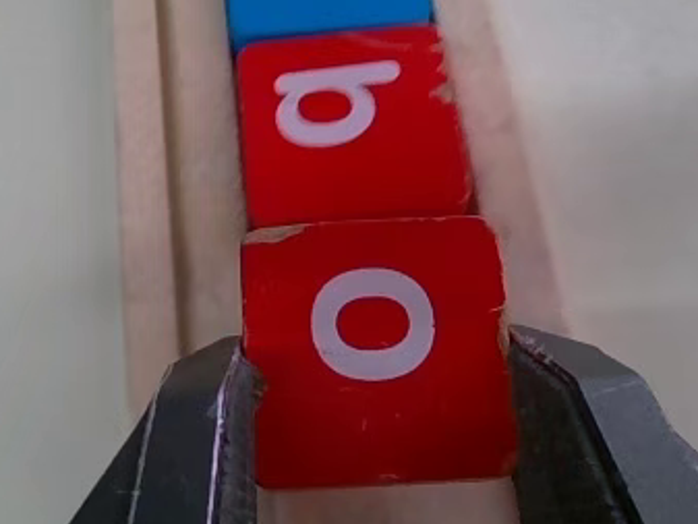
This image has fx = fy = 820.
pixel 129,123 camera range	5.1 inches.
pixel 230,498 camera range	2.8 inches.
pixel 88,193 camera range	5.0 inches.
pixel 390,34 camera range	5.2 inches.
pixel 417,351 camera range	3.8 inches.
pixel 251,469 camera range	3.5 inches.
